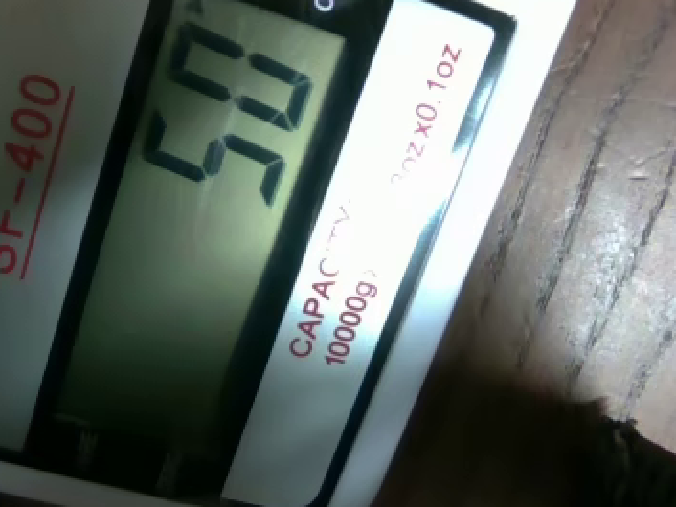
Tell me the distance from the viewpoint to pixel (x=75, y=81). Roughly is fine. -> 7 cm
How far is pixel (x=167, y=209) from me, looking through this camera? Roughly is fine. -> 7 cm
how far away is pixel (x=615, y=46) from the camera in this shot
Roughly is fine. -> 9 cm
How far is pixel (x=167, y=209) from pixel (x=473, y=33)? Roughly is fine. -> 4 cm
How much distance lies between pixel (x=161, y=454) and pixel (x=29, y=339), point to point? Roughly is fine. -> 2 cm
